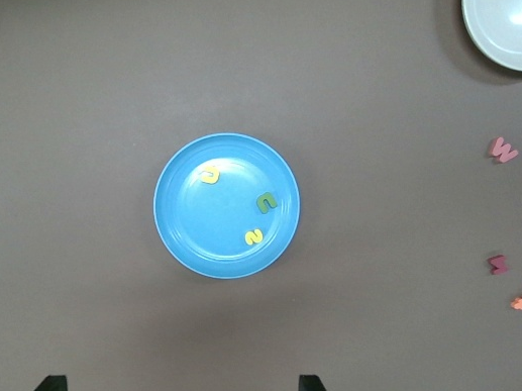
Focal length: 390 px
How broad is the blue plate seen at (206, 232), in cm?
Somewhere near 19.9 cm.
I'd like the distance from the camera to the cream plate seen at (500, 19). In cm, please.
Roughly 50.4 cm from the viewpoint.
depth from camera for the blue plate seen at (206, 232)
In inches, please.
It's 21.9 in away.
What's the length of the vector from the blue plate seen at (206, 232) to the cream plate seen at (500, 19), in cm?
~47.3 cm
